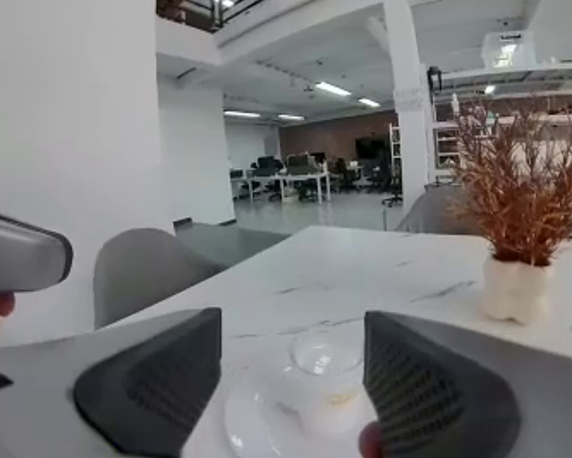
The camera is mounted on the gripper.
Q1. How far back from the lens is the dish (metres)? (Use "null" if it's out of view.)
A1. Roughly 0.21 metres.

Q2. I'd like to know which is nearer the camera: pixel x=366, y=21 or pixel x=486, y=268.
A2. The closer one is pixel x=486, y=268.

